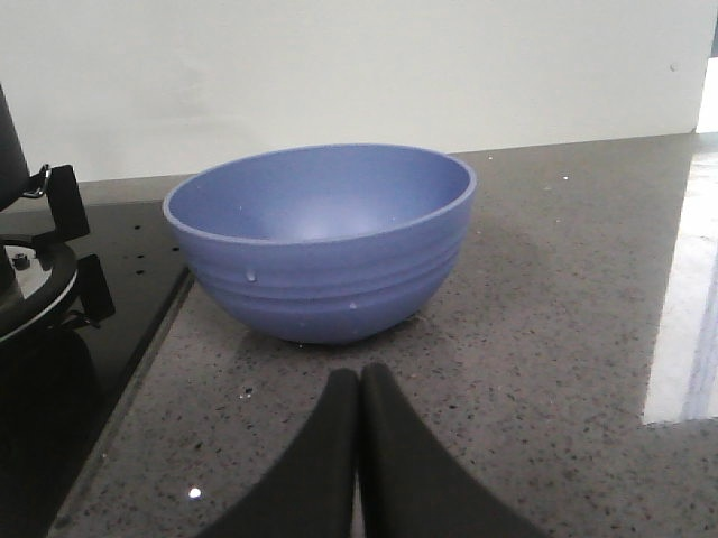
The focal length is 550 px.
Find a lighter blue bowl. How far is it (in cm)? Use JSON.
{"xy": [322, 243], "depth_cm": 20.1}
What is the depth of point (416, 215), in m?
0.319
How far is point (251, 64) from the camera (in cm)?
53.9
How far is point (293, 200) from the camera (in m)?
0.333
